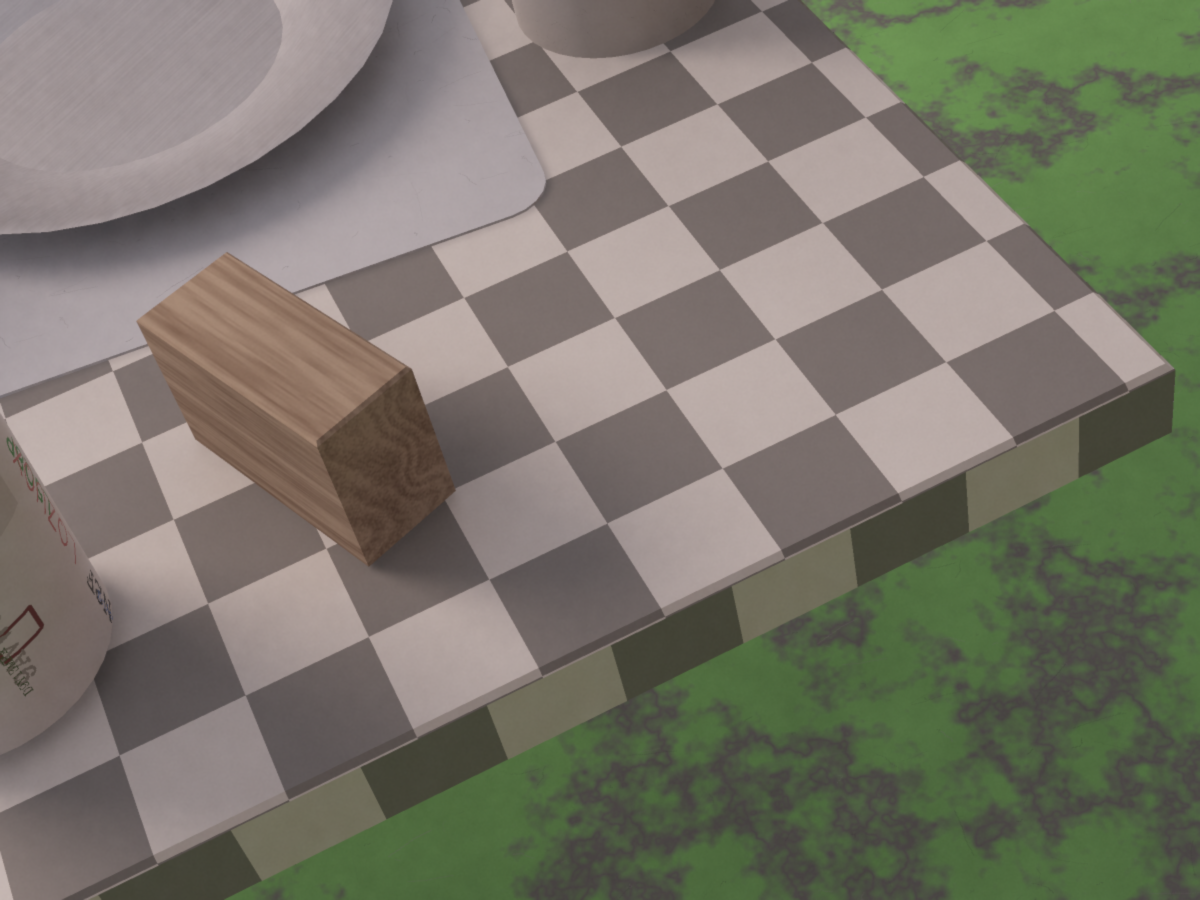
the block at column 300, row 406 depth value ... 487 millimeters.
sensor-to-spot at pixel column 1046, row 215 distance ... 1504 millimeters.
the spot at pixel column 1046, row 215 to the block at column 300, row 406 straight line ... 1115 millimeters.
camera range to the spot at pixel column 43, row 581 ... 473 millimeters.
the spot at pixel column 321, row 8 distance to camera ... 673 millimeters.
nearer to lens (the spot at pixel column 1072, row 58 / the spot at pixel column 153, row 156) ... The spot at pixel column 153, row 156.
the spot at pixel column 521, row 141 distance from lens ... 621 millimeters.
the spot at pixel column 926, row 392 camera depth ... 521 millimeters.
